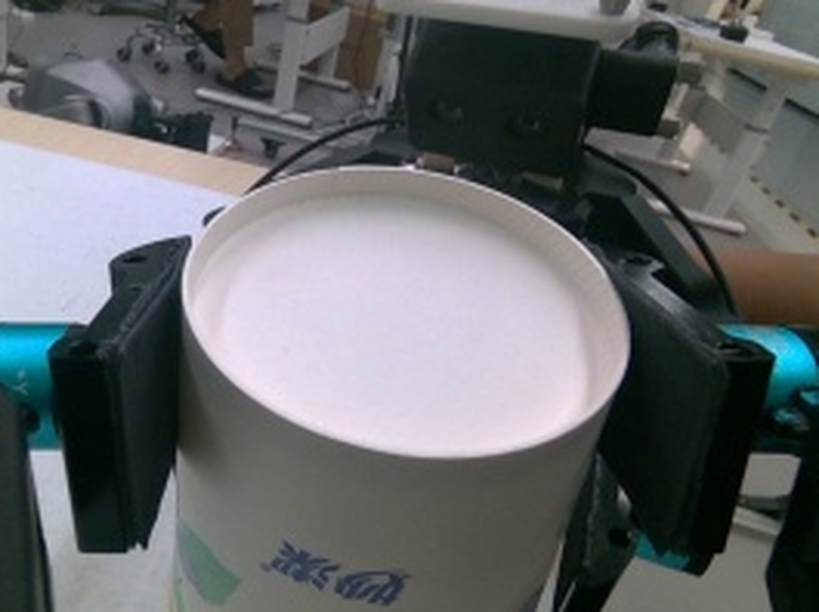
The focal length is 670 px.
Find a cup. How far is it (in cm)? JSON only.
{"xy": [406, 335], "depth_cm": 8.3}
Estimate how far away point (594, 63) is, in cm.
14.3
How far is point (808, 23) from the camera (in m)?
4.536
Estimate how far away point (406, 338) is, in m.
0.083
